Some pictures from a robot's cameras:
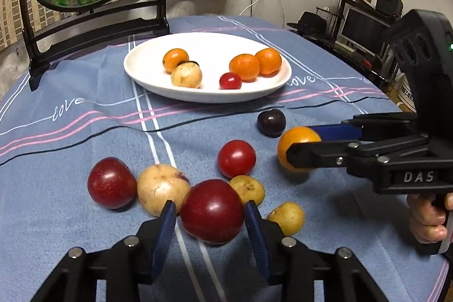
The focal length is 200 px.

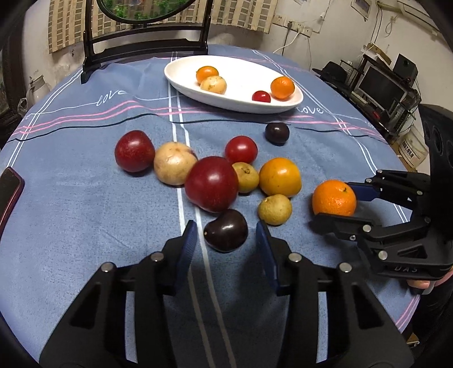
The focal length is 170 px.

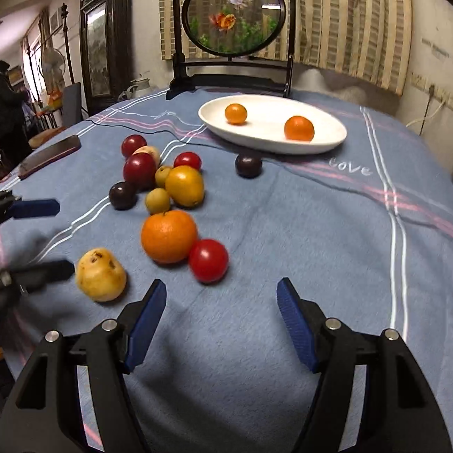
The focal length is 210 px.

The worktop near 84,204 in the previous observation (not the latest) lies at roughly 4.6 inches from the camera.
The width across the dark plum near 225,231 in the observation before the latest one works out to 1.2 inches.
